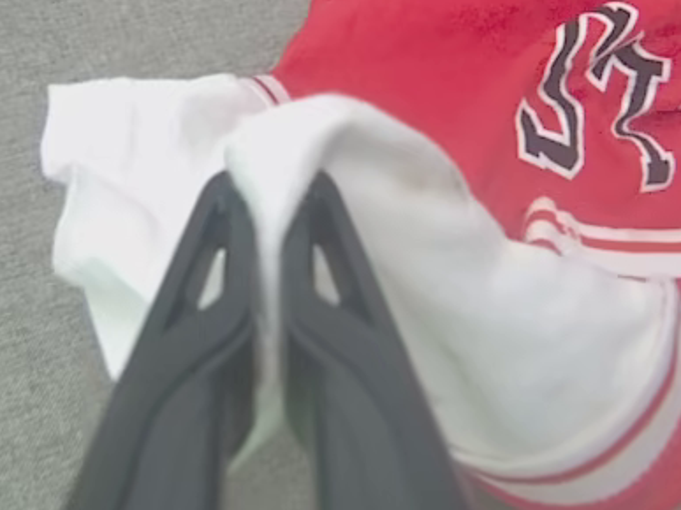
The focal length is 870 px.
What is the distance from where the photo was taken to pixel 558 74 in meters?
0.275

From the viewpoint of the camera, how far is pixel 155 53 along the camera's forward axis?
0.264 meters

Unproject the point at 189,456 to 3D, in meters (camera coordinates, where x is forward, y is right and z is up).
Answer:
(0.070, -0.012, -0.015)

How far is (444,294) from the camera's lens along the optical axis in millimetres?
120

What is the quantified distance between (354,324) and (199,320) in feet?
0.046

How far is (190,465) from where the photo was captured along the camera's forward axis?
0.069 meters

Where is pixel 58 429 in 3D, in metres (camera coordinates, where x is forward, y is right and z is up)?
(0.209, -0.067, -0.041)

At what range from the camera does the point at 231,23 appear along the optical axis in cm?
27.4

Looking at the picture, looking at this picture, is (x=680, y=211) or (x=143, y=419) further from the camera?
(x=680, y=211)

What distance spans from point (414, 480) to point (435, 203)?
0.177 feet

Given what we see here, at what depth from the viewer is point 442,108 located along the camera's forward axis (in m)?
0.268

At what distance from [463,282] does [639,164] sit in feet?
0.539

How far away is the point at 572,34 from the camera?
0.280 metres

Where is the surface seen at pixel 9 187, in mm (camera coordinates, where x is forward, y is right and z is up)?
(236, -92, 19)

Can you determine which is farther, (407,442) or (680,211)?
(680,211)

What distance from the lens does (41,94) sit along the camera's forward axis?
0.824 ft

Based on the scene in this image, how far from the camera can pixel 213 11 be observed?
27.5 cm

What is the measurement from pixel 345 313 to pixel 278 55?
20.2cm

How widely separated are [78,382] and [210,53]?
0.361ft

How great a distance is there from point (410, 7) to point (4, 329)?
157 millimetres
